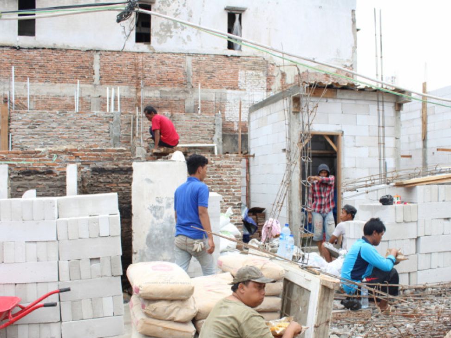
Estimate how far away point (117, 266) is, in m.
4.816
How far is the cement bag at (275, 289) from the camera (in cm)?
365.6
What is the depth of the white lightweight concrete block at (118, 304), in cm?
481.6
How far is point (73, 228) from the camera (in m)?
4.707
